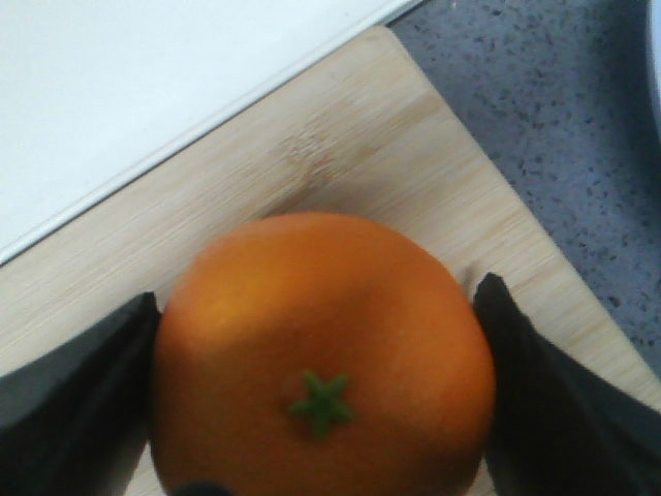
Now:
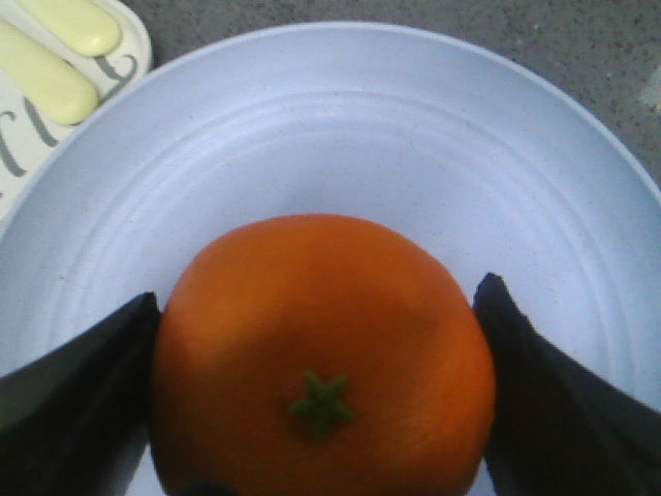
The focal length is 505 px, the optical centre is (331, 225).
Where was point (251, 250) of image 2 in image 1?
moved
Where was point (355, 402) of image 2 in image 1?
moved
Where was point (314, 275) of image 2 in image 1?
moved
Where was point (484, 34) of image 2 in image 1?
out of view
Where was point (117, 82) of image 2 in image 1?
out of view
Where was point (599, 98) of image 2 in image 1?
out of view
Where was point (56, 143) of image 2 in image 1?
out of view
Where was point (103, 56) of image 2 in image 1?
out of view
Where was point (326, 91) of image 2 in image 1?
out of view
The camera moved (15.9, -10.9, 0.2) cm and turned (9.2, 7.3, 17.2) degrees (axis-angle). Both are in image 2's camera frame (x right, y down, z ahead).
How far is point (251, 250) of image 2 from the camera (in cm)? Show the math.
In image 1: it moved, so can't triangulate
Estimated depth ≈ 9.7 cm
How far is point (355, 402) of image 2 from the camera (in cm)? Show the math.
In image 1: it moved, so can't triangulate
Estimated depth ≈ 8.3 cm
